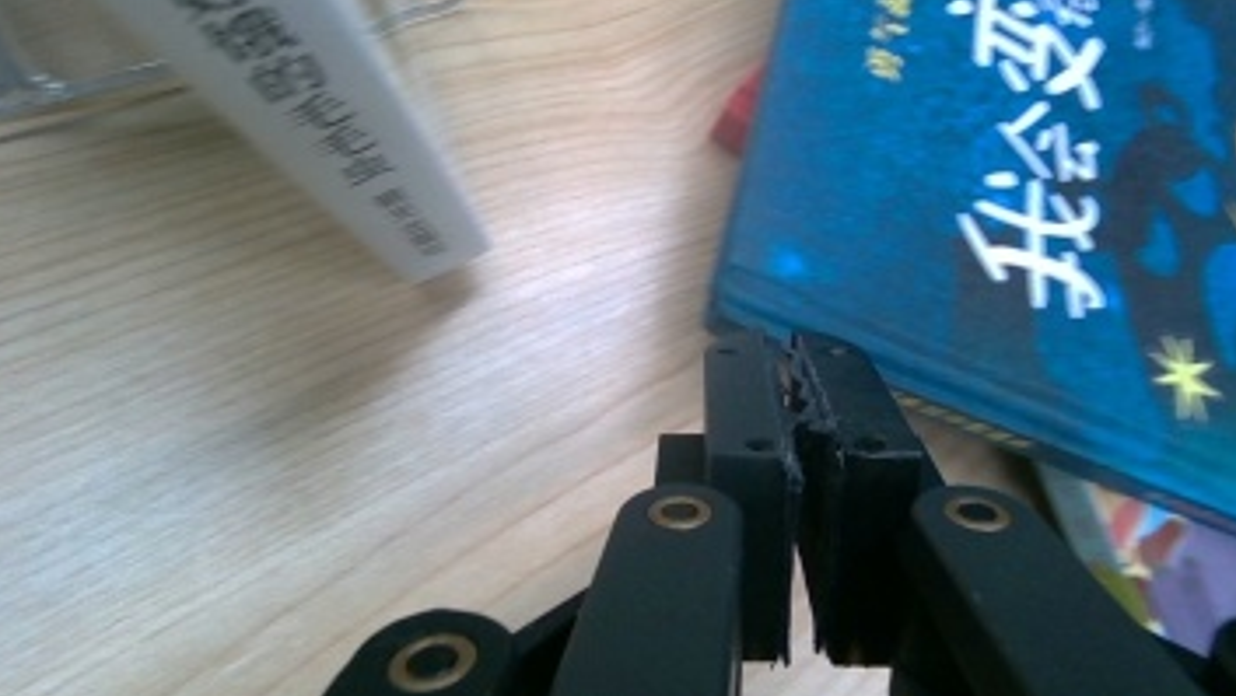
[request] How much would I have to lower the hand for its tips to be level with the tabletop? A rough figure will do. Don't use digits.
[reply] Four centimetres
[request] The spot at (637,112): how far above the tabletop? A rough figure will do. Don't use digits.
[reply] Zero centimetres
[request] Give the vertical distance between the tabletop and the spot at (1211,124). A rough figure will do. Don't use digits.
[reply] Three centimetres
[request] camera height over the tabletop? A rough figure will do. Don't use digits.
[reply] Thirteen centimetres
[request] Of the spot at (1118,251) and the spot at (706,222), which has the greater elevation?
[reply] The spot at (1118,251)
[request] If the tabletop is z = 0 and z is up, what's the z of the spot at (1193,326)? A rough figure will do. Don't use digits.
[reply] Three centimetres
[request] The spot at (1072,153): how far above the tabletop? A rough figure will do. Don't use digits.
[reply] Three centimetres
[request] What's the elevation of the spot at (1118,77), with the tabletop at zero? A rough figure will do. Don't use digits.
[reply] Three centimetres
